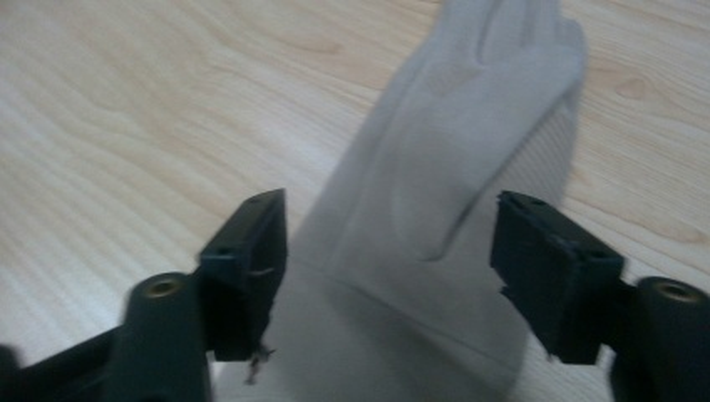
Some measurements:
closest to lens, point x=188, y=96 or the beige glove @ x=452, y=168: beige glove @ x=452, y=168
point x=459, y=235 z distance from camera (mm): 135
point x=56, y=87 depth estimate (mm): 186
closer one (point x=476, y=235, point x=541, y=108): point x=476, y=235
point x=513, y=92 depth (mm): 163
